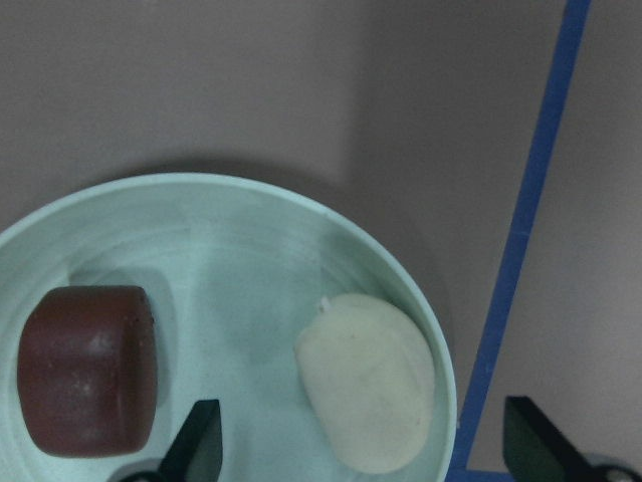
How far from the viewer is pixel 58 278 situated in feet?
0.570

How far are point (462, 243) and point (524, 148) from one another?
0.047 metres

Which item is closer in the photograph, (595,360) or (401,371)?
(401,371)

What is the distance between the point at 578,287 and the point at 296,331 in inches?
5.04

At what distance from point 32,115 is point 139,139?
38 millimetres

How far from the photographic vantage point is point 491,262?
20.1cm

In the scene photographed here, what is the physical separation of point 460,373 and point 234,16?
176 millimetres

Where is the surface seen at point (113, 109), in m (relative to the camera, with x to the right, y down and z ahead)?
(-0.076, -0.048, 0.171)

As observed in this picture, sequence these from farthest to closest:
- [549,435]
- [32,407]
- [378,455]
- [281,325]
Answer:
[281,325] → [378,455] → [32,407] → [549,435]

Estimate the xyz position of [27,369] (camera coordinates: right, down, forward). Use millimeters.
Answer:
(-91, 40, 144)

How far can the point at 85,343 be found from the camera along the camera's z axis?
147 mm

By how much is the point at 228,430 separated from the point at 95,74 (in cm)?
15.0

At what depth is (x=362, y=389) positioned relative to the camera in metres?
0.160

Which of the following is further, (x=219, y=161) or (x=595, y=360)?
(x=595, y=360)

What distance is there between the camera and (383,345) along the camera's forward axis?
0.524 feet

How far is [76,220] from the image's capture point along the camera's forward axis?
15.8 centimetres

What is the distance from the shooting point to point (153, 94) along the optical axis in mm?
171

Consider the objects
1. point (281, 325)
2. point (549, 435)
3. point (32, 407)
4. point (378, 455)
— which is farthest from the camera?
point (281, 325)

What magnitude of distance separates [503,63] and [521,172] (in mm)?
44

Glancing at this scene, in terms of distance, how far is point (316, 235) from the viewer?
0.174 meters

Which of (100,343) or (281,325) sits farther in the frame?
(281,325)

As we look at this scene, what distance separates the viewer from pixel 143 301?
16.8 centimetres

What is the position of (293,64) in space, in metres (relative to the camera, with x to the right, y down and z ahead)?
(-0.010, -0.066, 0.175)
